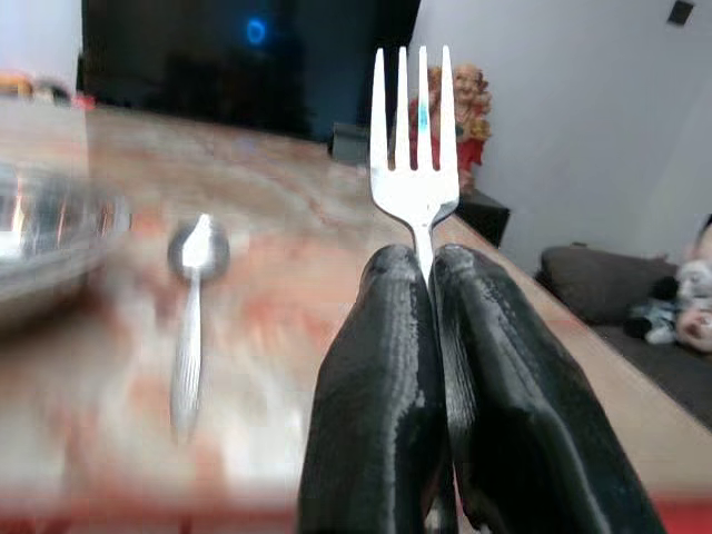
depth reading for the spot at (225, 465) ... 164 mm
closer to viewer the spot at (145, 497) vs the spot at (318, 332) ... The spot at (145, 497)
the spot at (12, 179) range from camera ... 239 mm
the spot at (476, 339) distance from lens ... 66 mm
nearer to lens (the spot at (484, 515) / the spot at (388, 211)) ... The spot at (484, 515)
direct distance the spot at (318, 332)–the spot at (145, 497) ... 123 mm
